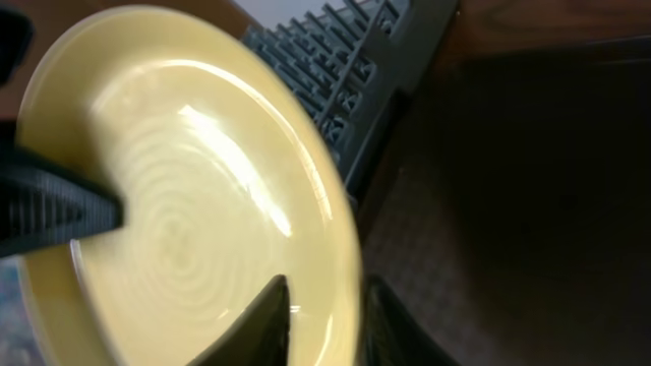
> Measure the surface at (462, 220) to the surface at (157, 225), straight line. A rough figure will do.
252 mm
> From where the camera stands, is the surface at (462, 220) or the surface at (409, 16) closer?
the surface at (462, 220)
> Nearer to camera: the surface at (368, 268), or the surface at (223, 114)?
the surface at (223, 114)
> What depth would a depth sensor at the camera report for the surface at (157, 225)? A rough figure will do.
138 mm
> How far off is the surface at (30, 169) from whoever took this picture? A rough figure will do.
149 mm
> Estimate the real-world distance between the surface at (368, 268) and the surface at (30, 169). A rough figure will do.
286 mm
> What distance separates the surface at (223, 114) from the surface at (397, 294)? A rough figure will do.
256 mm
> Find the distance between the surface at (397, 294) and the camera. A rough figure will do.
311 mm
